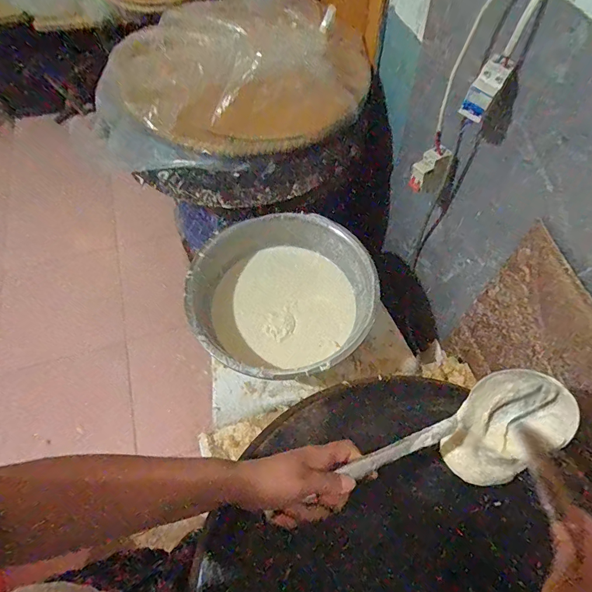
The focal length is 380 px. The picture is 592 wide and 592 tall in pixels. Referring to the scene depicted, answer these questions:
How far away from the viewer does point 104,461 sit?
346 mm

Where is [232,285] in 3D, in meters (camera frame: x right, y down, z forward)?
(-0.142, -0.021, 0.861)

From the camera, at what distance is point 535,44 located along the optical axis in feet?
1.640

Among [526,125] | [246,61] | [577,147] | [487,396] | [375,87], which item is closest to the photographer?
[487,396]

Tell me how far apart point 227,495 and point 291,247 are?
2.136 feet

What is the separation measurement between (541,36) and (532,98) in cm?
7.0

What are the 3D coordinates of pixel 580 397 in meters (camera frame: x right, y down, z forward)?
(0.416, 0.149, 0.538)

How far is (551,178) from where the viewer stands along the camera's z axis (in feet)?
1.767

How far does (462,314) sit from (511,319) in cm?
18.1

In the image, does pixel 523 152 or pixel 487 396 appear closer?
pixel 487 396

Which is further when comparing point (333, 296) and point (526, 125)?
point (333, 296)

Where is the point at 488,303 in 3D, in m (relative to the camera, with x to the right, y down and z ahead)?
(0.371, 0.016, 0.722)

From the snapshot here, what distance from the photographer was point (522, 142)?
56.1cm

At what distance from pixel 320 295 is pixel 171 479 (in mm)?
594

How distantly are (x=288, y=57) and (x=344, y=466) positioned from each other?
0.853 meters

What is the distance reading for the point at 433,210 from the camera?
84.1 cm

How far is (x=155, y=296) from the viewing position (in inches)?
29.08

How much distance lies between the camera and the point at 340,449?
403 mm

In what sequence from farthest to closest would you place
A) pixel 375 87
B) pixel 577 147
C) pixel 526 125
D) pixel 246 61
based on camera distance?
1. pixel 375 87
2. pixel 246 61
3. pixel 526 125
4. pixel 577 147

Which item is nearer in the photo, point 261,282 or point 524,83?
point 524,83

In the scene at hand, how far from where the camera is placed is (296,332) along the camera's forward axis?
2.803 feet

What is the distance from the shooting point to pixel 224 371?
81.4 centimetres

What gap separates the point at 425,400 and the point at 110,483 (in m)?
0.398
